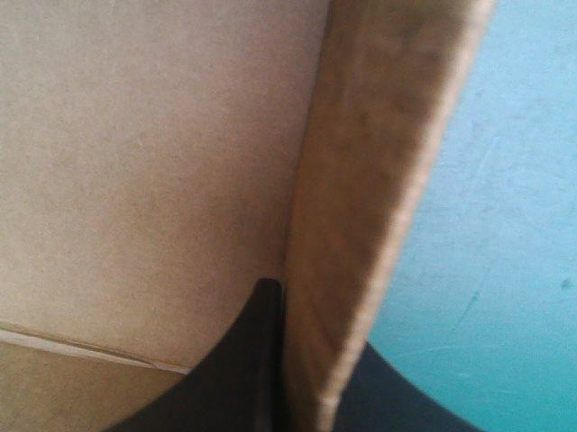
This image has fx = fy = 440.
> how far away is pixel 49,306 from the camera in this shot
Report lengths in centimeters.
18
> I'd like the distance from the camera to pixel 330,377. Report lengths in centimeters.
8
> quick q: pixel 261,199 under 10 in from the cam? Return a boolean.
true
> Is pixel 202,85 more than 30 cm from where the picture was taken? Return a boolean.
false
